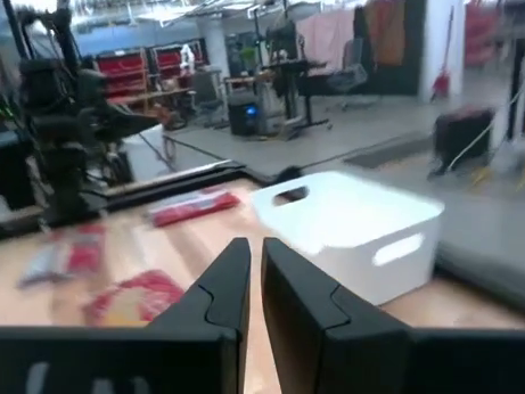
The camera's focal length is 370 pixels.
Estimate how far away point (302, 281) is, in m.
0.077
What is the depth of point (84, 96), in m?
0.602
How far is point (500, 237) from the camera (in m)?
1.949
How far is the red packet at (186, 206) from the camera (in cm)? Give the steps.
Physical size ~ 16.2 cm
Edges: (148, 217), (231, 194)
Size in pixels = sqrt((231 - 148)**2 + (217 - 194)**2) = 86 px
Distance = focal length * physical size / size in pixels = 370 * 16.2 / 86 = 69.7 cm
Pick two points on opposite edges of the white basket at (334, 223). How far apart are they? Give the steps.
Physical size ~ 20.8 cm
Edges: (253, 206), (433, 260)
Size in pixels = sqrt((433 - 253)**2 + (260 - 206)**2) = 188 px
